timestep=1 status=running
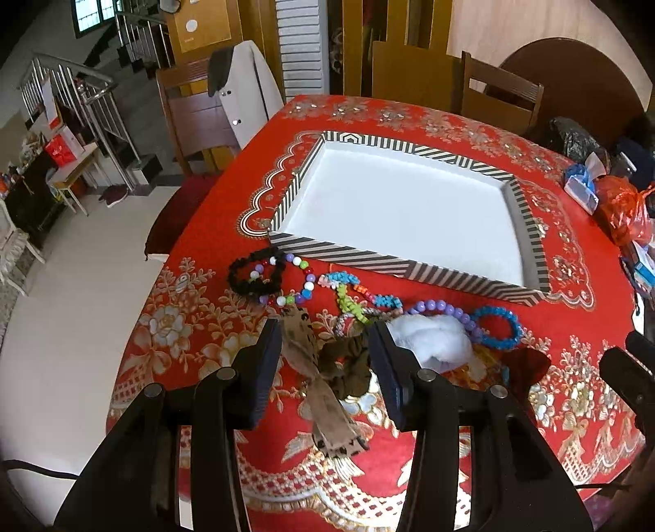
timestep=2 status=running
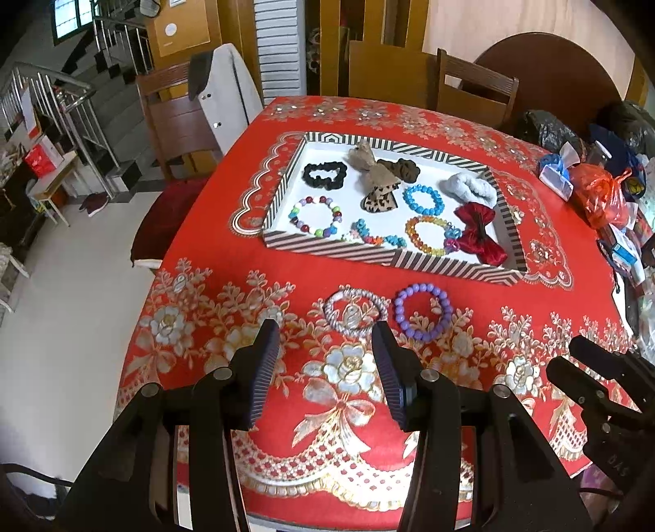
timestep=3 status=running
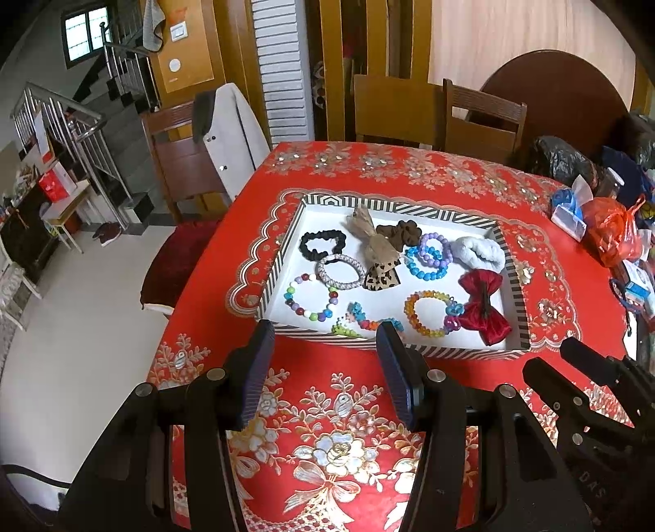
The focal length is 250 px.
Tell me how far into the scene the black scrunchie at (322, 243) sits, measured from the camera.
about 37.5 centimetres

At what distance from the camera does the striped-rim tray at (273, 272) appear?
about 30.5 centimetres

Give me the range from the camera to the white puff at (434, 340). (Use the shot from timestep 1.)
about 16.9 centimetres

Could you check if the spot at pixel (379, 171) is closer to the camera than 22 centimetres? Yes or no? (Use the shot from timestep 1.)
no

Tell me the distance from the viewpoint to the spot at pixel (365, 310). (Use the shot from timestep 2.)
about 25.8 centimetres

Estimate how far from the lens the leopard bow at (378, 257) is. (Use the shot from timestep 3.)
about 31.0 centimetres

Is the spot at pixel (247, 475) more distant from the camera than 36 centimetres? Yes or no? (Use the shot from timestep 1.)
no

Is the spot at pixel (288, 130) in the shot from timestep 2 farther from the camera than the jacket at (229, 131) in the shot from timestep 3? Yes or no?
no

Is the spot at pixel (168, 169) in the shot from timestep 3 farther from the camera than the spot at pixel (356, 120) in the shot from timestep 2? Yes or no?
yes

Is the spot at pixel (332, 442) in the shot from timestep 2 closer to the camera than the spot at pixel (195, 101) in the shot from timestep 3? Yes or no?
yes

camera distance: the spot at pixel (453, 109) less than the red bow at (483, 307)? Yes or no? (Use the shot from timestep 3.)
no

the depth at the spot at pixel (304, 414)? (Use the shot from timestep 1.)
about 19.1 centimetres

